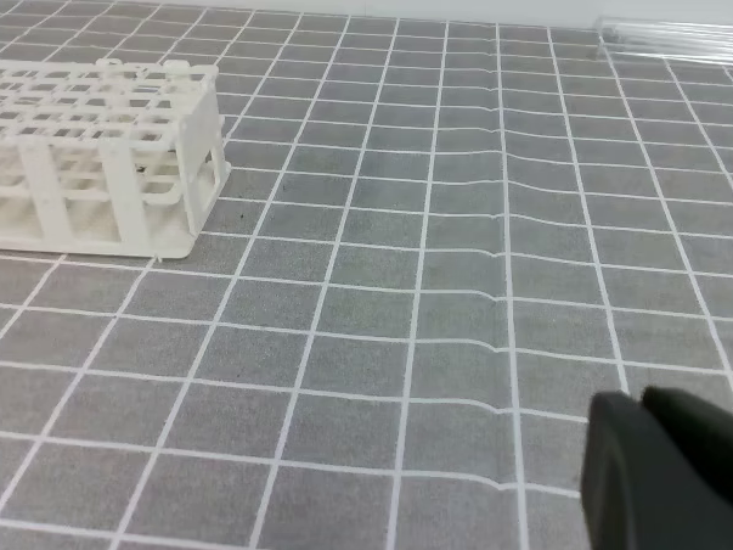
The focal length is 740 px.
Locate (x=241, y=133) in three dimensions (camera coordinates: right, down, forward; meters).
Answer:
(-0.087, -0.099, 0.518)

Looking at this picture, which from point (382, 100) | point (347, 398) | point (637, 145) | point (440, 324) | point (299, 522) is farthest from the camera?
point (382, 100)

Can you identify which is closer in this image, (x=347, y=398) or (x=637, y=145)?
(x=347, y=398)

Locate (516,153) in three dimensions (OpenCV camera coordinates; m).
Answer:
(0.100, -0.081, 0.498)

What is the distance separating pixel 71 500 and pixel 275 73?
42.1 centimetres

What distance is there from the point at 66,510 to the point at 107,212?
18.3 cm

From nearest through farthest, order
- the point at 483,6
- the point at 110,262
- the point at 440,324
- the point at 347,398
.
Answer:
1. the point at 347,398
2. the point at 440,324
3. the point at 110,262
4. the point at 483,6

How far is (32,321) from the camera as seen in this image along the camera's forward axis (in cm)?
34.8

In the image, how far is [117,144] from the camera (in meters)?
0.35

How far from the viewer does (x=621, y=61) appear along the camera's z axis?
64.0 centimetres

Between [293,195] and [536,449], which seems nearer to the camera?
[536,449]

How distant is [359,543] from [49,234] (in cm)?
23.6

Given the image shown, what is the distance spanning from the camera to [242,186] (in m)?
0.46

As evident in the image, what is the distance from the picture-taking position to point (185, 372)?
0.32m

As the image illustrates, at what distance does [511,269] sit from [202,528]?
0.21 m

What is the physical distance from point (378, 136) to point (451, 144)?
5.1cm

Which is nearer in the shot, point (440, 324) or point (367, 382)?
point (367, 382)

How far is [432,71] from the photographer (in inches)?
24.32

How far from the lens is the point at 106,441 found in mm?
290

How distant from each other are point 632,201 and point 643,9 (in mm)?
331

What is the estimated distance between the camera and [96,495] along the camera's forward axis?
269mm

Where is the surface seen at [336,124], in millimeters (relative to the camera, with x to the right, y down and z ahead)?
(-22, -108, 532)

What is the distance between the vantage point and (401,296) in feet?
1.21
